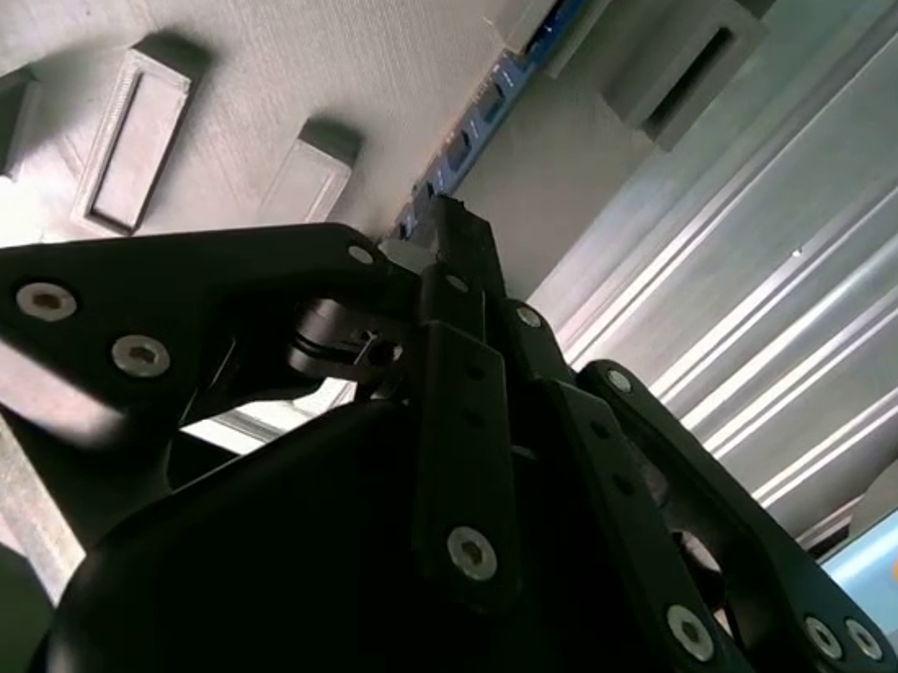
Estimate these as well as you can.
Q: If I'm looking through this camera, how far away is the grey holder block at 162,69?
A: Approximately 16.4 centimetres
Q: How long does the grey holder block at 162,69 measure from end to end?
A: Approximately 5.9 centimetres
